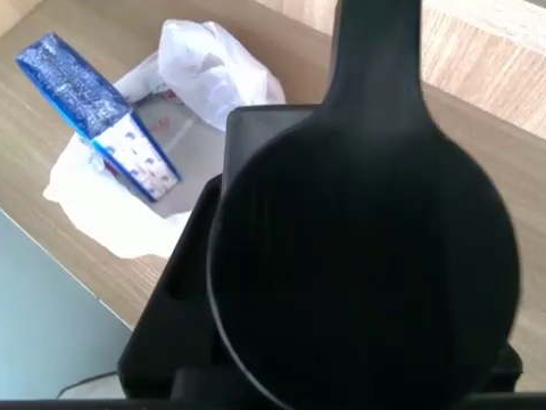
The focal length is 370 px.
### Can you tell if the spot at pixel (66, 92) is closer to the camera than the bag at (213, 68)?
yes

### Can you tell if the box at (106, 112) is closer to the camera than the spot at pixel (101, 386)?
yes

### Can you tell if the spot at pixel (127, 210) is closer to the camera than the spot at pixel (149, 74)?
yes

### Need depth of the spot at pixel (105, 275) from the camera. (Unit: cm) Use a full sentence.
From where the picture was taken, the spot at pixel (105, 275) is about 44.7 cm away.

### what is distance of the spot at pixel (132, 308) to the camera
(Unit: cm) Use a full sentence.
Along the camera's viewing axis, the spot at pixel (132, 308) is 43.2 cm out.

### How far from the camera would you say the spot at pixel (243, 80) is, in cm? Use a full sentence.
Seen from the camera, the spot at pixel (243, 80) lies at a depth of 49.0 cm.

